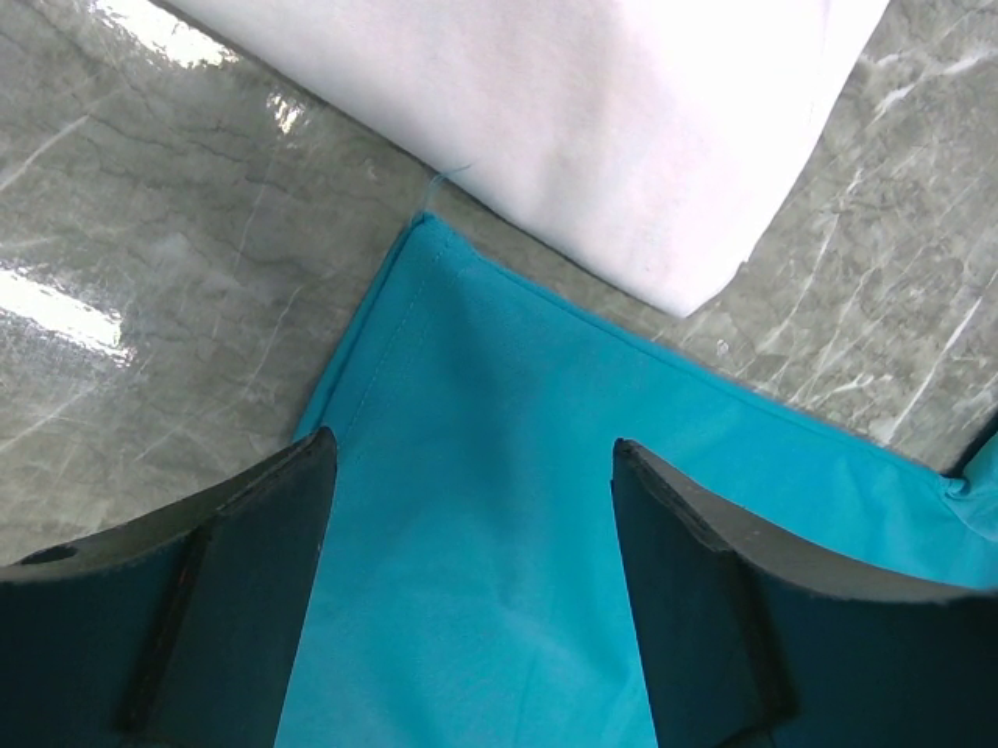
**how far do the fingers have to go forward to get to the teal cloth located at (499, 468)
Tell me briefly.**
1.6 inches more.

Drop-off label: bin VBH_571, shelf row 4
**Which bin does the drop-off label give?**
VBH_571

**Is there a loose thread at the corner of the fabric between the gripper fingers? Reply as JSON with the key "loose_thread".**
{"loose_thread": true}

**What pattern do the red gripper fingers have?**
The gripper fingers are black, not red.

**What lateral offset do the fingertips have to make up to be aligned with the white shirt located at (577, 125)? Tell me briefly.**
Maybe 1.1 inches to the right.

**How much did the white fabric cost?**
The photo can't show what the white fabric cost.

